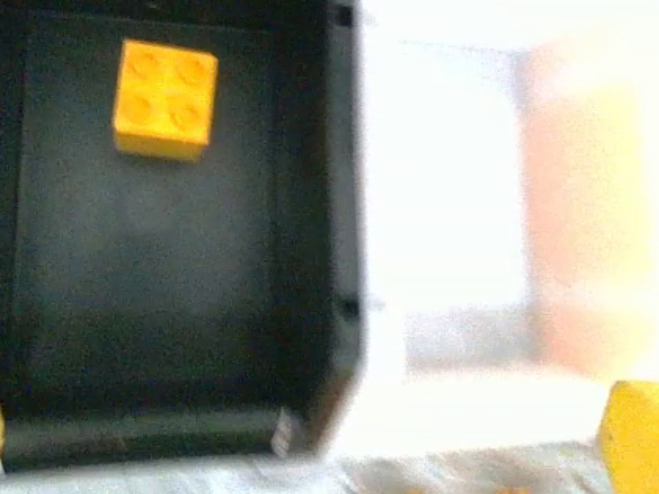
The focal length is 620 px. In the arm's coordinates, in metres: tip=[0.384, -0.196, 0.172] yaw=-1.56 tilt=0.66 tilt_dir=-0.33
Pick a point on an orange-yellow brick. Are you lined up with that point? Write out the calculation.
Orange-yellow brick: pixel (162, 119)
Where the gripper would land, going straight down: (199, 339)
Gap right in the picture ≈ -0.018 m
Gap up in the picture ≈ 0.076 m
Picture right, in the arm's axes = (cos(yaw), sin(yaw)) = (cos(-1.56), sin(-1.56)) = (0.011, -1.000)
Picture up, in the arm's axes = (-sin(yaw), cos(yaw)) = (1.000, 0.011)
Move = gap right · picture right + gap up · picture up = -0.018 · (0.011, -1.000) + 0.076 · (1.000, 0.011) = (0.076, 0.019) m
Goal = tip + move = (0.384, -0.196) + (0.076, 0.019) = (0.460, -0.177) m
Distance to move = √(0.076² + 0.019²) = 0.078 m
Lined up (within 0.02 m)? 0.078 ≥ 0.02, so no
